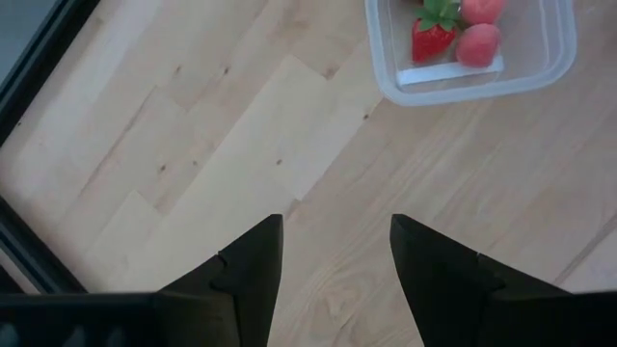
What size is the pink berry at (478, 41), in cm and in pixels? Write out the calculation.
Actual span ≈ 3.1 cm
Edge pixels: (478, 24), (478, 66)
Span in the image = 66 − 24 = 42 px
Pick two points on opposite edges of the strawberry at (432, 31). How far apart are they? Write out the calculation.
Actual span ≈ 3.1 cm
Edge pixels: (413, 31), (455, 31)
Span in the image = 455 − 413 = 42 px
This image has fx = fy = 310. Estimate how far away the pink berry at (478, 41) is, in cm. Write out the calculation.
Distance from the camera = focal length × actual span / span in the image = 310 × 3.1 / 42 = 22.9 cm
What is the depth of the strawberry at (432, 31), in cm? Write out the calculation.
Distance from the camera = focal length × actual span / span in the image = 310 × 3.1 / 42 = 22.9 cm
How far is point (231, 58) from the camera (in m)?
0.291
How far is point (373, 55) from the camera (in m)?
0.215
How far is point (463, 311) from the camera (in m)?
0.065
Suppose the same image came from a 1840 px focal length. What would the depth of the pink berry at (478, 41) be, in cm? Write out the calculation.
Distance from the camera = focal length × actual span / span in the image = 1840 × 3.1 / 42 = 135.8 cm
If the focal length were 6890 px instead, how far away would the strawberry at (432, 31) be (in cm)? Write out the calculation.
Distance from the camera = focal length × actual span / span in the image = 6890 × 3.1 / 42 = 508.5 cm
